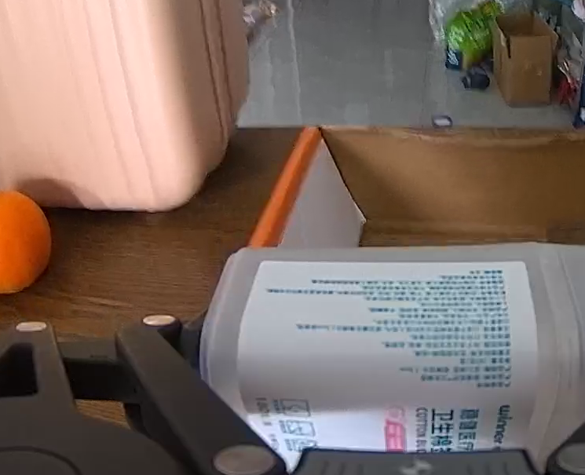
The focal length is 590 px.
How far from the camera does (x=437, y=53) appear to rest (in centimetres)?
252.4

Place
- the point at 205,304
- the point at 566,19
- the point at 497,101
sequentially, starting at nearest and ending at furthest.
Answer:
the point at 205,304, the point at 566,19, the point at 497,101

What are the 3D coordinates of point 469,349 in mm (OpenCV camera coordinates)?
(30, 20, 99)

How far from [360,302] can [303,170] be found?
0.183 m

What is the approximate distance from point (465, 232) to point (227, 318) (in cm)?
24.7

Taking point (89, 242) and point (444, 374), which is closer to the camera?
point (444, 374)

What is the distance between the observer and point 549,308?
10.0 cm

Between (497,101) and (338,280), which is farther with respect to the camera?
(497,101)

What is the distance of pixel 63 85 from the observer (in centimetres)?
32.2

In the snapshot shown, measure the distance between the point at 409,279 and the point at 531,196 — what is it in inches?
9.07

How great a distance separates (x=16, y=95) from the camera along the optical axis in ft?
1.090

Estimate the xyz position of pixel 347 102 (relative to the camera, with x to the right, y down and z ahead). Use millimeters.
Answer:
(210, -525, 2248)

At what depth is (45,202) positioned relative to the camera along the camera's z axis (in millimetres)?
387

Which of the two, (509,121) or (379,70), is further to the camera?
(379,70)

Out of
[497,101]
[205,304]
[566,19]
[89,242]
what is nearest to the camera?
[205,304]

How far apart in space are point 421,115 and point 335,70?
1.902 feet

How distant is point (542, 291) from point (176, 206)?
0.978 ft

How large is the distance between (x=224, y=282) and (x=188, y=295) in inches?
8.39

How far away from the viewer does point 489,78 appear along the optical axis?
2.172m

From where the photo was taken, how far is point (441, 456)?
63 mm

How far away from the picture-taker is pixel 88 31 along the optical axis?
0.975ft

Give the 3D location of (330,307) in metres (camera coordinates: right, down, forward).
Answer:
(0.007, 0.013, 0.108)

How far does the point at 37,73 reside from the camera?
31.9 cm
